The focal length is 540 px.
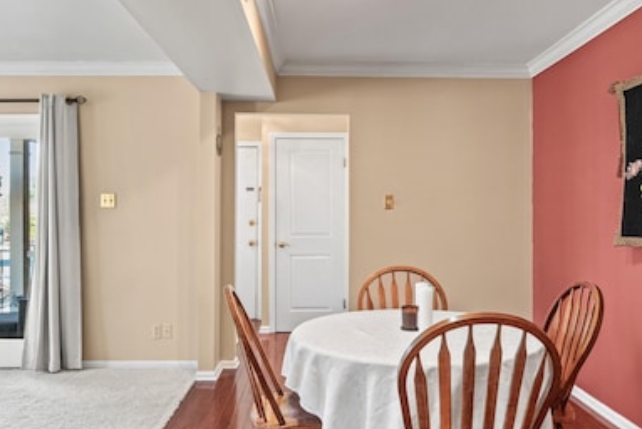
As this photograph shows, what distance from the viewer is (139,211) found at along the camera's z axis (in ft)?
14.3

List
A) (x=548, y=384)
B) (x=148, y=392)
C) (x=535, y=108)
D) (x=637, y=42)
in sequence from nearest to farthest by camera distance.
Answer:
1. (x=548, y=384)
2. (x=637, y=42)
3. (x=148, y=392)
4. (x=535, y=108)

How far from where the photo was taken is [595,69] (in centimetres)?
346

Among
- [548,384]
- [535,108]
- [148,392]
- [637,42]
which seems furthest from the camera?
[535,108]

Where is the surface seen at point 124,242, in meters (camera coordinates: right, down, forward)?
(-1.57, 0.23, 4.36)

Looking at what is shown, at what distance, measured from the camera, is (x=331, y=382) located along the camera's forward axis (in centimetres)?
193

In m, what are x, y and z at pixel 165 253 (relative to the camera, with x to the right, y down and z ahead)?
(-1.25, 0.32, 4.36)

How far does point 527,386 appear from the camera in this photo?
1.83 m

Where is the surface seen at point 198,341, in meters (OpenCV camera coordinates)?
(-0.95, 0.99, 4.19)

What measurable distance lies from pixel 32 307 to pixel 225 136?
200 cm

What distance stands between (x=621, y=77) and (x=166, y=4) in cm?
255

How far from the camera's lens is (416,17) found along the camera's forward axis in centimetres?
341

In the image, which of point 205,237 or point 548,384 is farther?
point 205,237

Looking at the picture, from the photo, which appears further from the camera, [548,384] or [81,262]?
[81,262]

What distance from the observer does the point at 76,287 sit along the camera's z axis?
13.8 feet

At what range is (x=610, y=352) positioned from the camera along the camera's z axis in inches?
128

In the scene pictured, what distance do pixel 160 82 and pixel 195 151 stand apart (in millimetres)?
616

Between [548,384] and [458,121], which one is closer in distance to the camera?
[548,384]

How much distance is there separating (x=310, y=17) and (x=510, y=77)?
193cm

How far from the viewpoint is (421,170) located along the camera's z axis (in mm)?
4438

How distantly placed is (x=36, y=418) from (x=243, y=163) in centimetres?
385

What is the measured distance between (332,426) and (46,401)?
2523mm

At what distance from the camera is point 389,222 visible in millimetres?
4425
